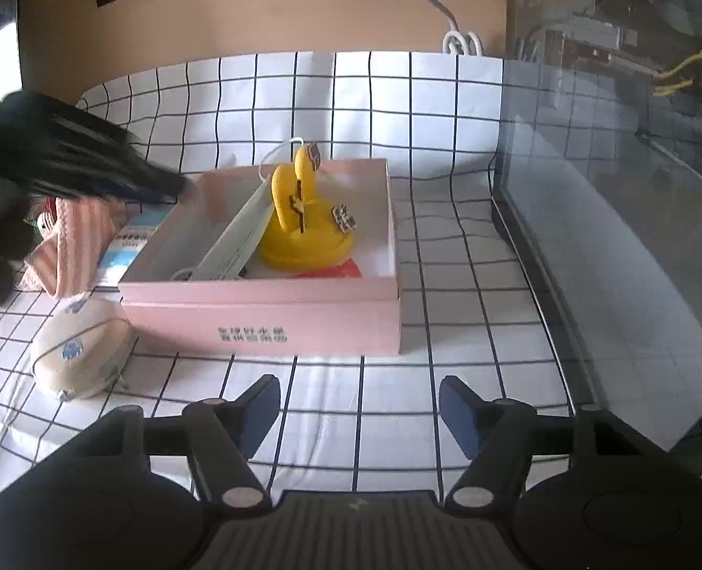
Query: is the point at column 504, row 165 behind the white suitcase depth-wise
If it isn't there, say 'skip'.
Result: skip
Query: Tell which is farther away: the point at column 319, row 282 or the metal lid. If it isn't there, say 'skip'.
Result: skip
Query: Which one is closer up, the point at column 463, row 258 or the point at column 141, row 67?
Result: the point at column 463, row 258
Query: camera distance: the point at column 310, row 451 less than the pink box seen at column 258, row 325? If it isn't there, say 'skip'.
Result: yes
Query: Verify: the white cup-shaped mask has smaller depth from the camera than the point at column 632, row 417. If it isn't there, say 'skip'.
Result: no
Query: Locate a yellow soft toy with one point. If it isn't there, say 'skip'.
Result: column 300, row 231
